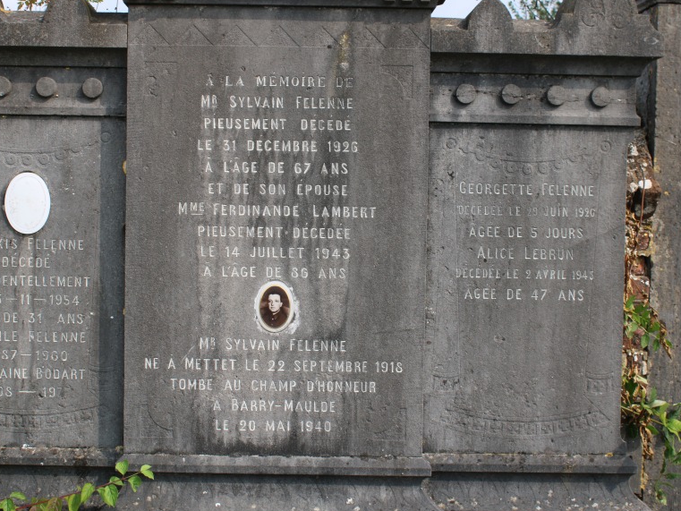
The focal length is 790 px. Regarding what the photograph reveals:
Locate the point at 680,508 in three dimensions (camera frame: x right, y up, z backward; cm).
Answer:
(209, -156, -491)

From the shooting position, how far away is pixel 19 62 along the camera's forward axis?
4.21 meters

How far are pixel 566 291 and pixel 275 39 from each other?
6.81ft

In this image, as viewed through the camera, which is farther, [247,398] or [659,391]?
[659,391]

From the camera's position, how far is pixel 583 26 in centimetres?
428

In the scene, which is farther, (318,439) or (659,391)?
(659,391)

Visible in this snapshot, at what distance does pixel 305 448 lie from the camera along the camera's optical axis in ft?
13.5

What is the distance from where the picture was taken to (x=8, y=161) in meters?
4.24

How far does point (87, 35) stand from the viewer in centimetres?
412

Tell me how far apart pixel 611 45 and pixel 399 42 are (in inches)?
46.0

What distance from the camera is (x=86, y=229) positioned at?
423cm

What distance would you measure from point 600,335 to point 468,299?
75 centimetres

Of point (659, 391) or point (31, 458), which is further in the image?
point (659, 391)

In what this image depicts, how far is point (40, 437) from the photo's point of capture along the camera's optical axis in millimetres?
4244

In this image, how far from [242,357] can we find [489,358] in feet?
4.43

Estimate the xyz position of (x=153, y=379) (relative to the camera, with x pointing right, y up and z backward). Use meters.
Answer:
(-0.98, -0.65, -4.09)

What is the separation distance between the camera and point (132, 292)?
4.07 meters

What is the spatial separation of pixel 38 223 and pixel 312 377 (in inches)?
67.0

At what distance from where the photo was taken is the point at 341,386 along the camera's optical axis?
162 inches

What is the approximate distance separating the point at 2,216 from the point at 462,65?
2636 millimetres

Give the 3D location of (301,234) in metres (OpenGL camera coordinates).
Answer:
(-0.21, 0.11, -4.09)
